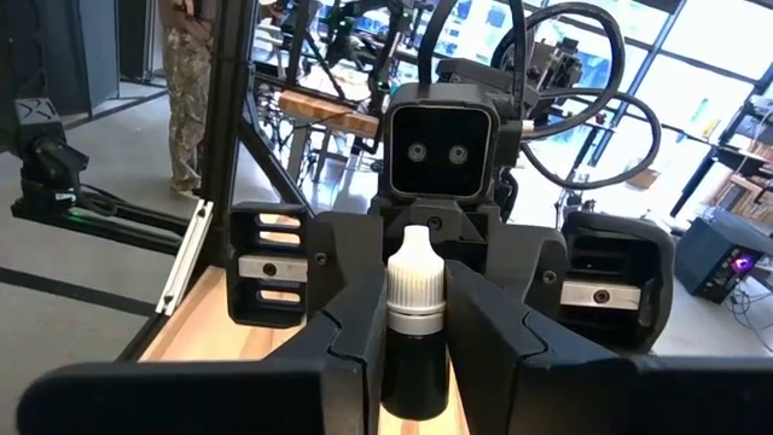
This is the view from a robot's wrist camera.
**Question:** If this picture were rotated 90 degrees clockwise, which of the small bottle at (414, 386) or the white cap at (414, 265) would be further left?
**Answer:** the small bottle

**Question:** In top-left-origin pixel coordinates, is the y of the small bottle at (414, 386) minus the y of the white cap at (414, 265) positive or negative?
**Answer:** positive

